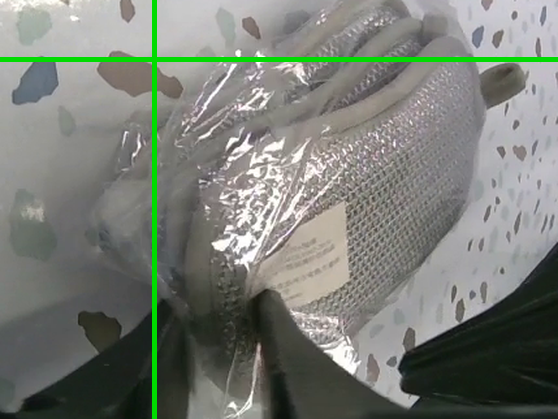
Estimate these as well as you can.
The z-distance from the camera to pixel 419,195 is eighteen centimetres.
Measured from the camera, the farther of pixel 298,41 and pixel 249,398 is pixel 298,41.
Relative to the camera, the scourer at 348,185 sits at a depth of fifteen centimetres.
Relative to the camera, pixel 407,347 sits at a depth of thirty-two centimetres.
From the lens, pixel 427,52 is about eighteen centimetres away.
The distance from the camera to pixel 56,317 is fifteen centimetres.
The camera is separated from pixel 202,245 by twelve centimetres.
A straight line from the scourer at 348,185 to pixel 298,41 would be five centimetres long.
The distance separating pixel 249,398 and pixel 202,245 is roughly five centimetres.
